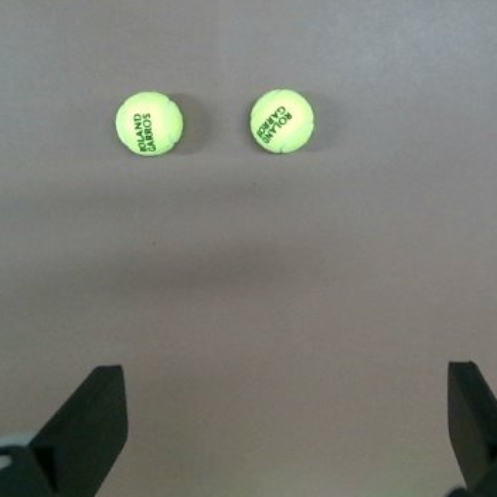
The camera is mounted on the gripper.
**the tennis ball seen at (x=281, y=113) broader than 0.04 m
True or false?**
True

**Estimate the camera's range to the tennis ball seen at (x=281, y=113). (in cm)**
Somewhere near 56.5 cm.

